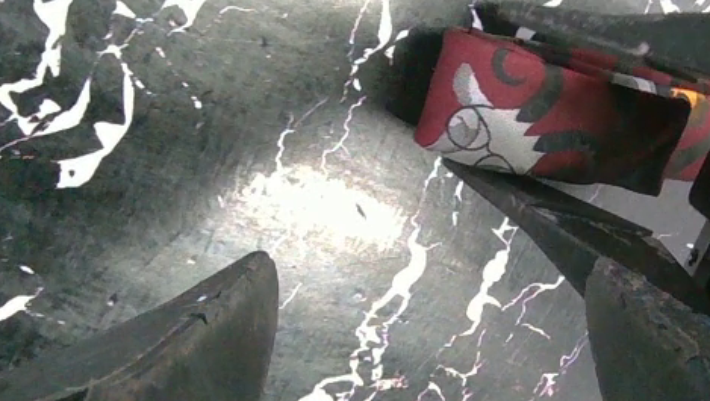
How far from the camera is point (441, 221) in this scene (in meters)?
0.221

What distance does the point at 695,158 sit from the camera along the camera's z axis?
0.667 feet

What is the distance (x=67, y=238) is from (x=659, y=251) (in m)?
0.160

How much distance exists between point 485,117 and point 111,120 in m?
0.098

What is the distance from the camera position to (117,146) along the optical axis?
0.597 feet

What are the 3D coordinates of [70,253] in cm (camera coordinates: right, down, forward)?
(-7.6, 1.4, 18.8)

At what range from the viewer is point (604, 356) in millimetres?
127

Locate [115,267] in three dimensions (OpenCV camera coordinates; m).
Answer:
(-0.066, 0.019, 0.193)

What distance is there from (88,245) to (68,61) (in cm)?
5.0

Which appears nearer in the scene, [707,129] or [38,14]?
[38,14]

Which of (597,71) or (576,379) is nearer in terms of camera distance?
(597,71)

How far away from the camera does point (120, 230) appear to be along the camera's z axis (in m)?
0.190

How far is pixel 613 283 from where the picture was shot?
122 mm

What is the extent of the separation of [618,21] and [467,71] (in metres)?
0.041

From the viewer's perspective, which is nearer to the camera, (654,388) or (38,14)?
(654,388)

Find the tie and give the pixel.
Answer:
[536, 120]

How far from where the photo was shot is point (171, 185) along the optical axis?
0.190 meters

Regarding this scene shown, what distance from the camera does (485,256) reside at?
0.763ft
